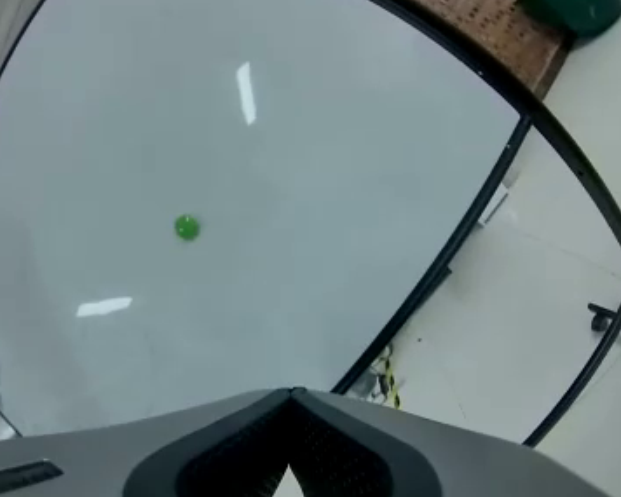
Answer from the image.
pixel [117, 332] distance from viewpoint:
32.8cm
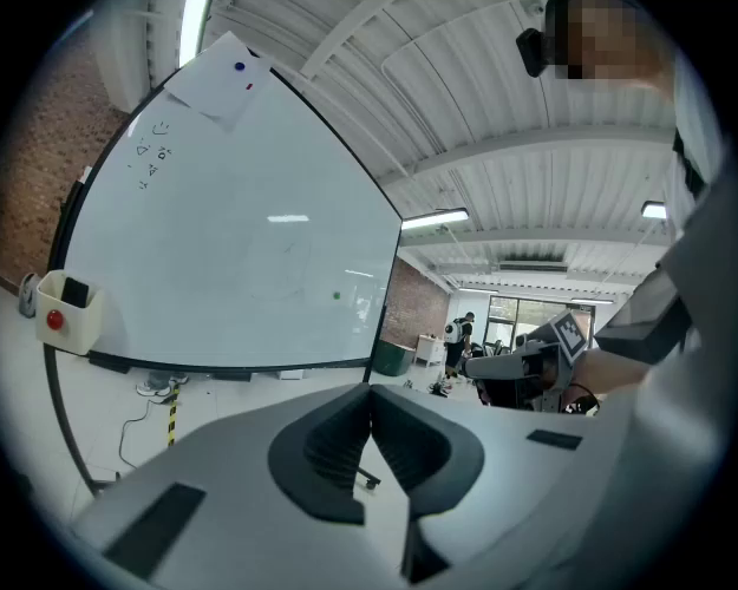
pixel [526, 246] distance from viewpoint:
275.7cm
